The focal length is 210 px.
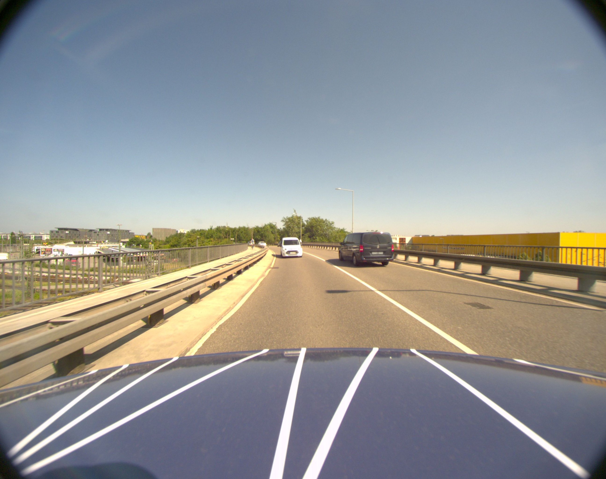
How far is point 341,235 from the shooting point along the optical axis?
2365 inches

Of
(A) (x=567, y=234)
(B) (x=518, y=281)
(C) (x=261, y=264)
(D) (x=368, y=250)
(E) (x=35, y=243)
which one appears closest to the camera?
(B) (x=518, y=281)

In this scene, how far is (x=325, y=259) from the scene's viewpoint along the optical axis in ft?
54.8

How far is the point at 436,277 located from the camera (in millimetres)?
8404

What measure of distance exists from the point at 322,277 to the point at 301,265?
14.1 feet

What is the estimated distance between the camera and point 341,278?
8.77 metres

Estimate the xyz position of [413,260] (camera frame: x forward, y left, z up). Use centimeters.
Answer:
(1425, -734, -123)

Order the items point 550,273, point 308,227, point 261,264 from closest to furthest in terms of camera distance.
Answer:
point 550,273, point 261,264, point 308,227

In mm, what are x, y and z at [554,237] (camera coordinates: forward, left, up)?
(73368, -86269, 1418)

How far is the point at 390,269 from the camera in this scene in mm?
10967

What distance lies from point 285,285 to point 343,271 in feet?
12.7

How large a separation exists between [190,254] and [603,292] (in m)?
14.1

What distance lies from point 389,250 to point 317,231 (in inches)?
1983

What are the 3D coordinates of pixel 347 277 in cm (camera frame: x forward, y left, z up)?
(889, -180, -150)

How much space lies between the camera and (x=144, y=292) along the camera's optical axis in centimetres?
627

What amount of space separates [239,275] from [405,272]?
7.31 meters

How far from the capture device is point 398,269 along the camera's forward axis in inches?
399

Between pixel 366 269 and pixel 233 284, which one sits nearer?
pixel 233 284

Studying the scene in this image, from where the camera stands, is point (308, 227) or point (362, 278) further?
point (308, 227)

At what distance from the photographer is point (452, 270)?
968cm

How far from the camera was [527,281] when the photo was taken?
20.7 feet

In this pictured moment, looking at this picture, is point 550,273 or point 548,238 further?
point 548,238

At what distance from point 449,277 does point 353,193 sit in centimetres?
2375
